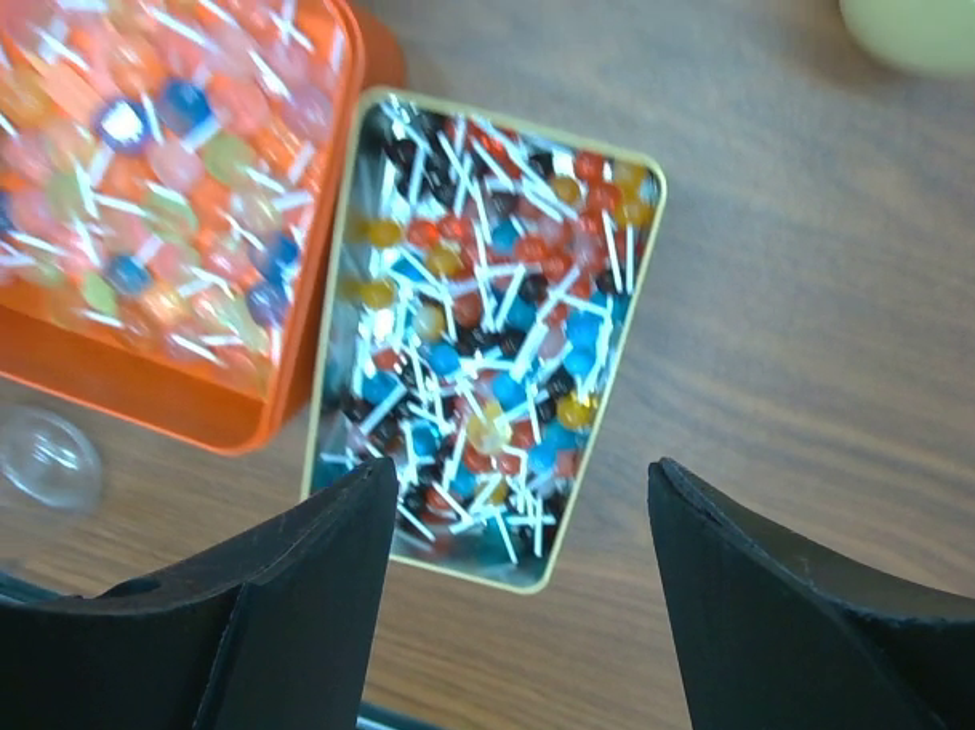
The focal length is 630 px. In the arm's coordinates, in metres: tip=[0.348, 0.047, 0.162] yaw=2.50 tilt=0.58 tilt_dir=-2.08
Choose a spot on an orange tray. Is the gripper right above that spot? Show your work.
Orange tray: at (90, 372)
Spot straight below the gripper: (547, 342)
Error right in the image ~ -0.207 m
Error up in the image ~ -0.014 m
Image right, in the arm's axes = (cos(yaw), sin(yaw)) = (cos(2.50), sin(2.50)) = (-0.801, 0.598)
Image up, in the arm's axes = (-sin(yaw), cos(yaw)) = (-0.598, -0.801)
Move = error right * image right + error up * image up = -0.207 * (-0.801, 0.598) + (-0.014) * (-0.598, -0.801) = (0.174, -0.113) m
New position = tip + move = (0.348, 0.047) + (0.174, -0.113) = (0.522, -0.066) m
Length of the move = sqrt(0.174**2 + (-0.113)**2) = 0.207 m
Lined up (within 0.02 m)? 0.207 >= 0.02, so no
